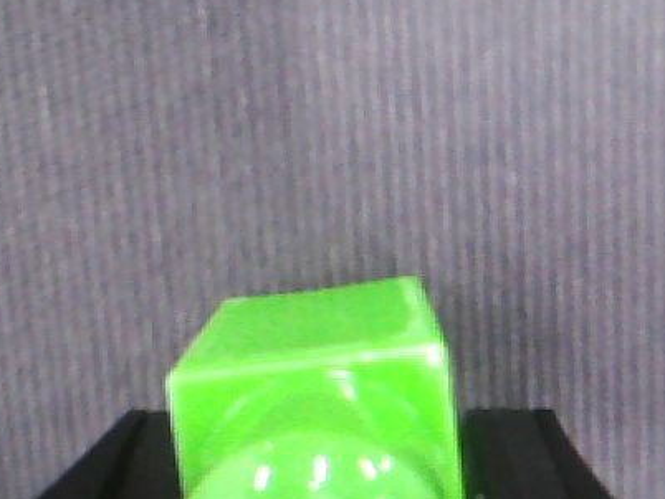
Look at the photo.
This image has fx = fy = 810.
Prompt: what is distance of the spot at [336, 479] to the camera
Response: Looks like 7.8 centimeters.

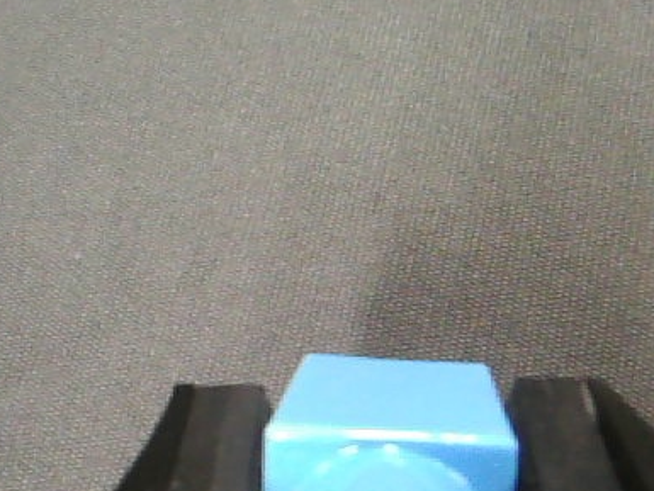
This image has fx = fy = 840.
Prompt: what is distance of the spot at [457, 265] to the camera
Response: Looks like 27.7 centimeters.

